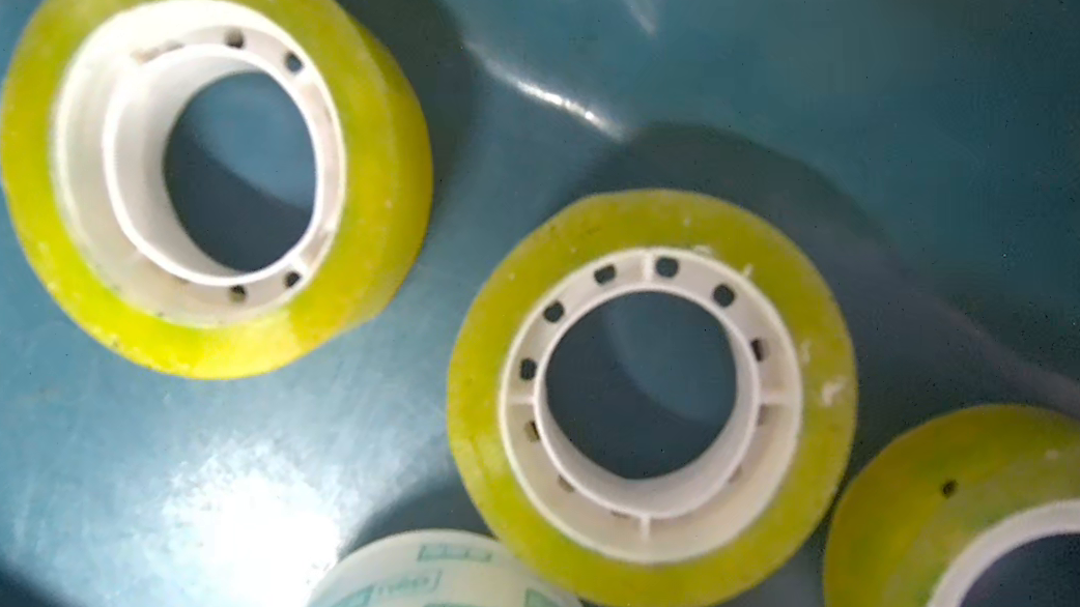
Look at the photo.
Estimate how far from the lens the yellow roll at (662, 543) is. 86 millimeters.
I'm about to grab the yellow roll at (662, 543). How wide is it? 47 millimeters
